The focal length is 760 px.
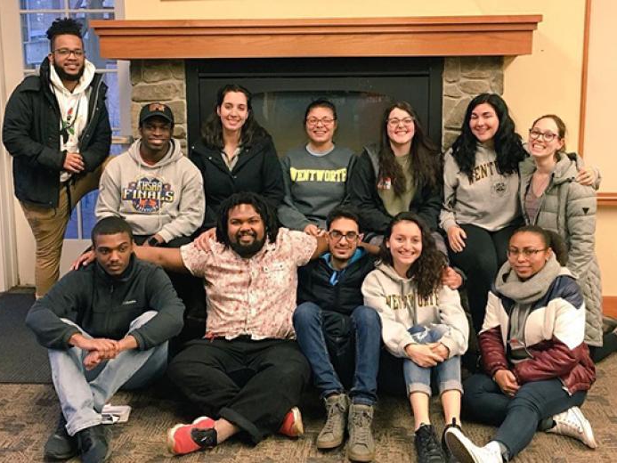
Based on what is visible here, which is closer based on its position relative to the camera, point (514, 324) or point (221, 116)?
point (514, 324)

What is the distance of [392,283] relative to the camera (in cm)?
276

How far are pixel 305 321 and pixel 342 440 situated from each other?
419mm

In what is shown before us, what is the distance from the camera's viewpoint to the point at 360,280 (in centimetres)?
286

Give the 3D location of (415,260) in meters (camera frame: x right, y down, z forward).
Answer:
(0.38, 0.10, 2.75)

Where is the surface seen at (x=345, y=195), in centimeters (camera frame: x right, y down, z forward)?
(16, -16, 333)

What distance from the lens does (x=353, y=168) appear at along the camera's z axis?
332cm

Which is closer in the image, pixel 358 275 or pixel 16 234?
pixel 358 275

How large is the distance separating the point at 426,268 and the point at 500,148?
2.60ft

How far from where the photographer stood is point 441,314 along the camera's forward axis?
2.72 metres

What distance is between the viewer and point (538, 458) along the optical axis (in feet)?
7.94

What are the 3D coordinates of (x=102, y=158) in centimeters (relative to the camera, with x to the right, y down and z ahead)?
(-94, -34, 349)

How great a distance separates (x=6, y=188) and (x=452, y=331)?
9.13 ft

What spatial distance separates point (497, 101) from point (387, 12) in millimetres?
721

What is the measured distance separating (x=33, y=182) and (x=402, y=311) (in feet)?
5.84

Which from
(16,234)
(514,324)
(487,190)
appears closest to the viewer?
(514,324)

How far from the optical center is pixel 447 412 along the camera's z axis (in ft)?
8.24

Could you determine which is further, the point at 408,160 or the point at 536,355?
the point at 408,160

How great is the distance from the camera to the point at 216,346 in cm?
274

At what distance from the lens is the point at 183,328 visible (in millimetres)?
3056

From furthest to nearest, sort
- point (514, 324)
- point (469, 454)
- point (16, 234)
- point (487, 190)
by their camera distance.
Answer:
1. point (16, 234)
2. point (487, 190)
3. point (514, 324)
4. point (469, 454)

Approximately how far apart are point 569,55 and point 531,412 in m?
1.86

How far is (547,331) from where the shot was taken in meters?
2.62
